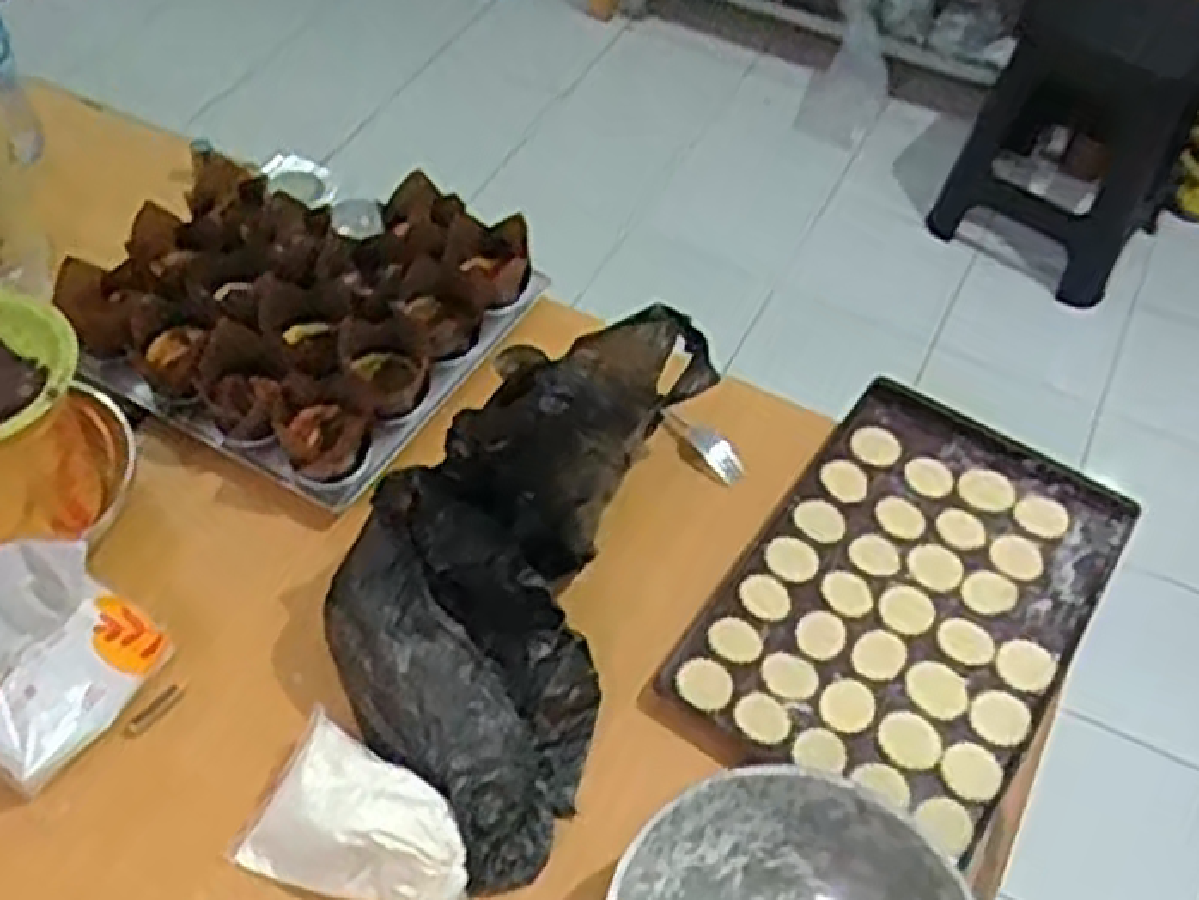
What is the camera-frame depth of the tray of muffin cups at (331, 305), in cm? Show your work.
Edge pixels: (66, 257), (414, 437)
Physical span across the line of sight ≈ 33.0 cm
Span in the image = √((414 − 66)² + (437 − 257)²) = 392 px
Focal length ≈ 1200 px
Distance from the camera = focal length × physical span ÷ span in the image = 1200 × 33.0 ÷ 392 = 101.0 cm
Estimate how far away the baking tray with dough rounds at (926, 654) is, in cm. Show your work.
Edge pixels: (998, 431), (812, 766)
Physical span across the line of sight ≈ 29.2 cm
Span in the image = √((998 − 812)² + (766 − 431)²) = 383 px
Distance from the camera = focal length × physical span ÷ span in the image = 1200 × 29.2 ÷ 383 = 91.5 cm
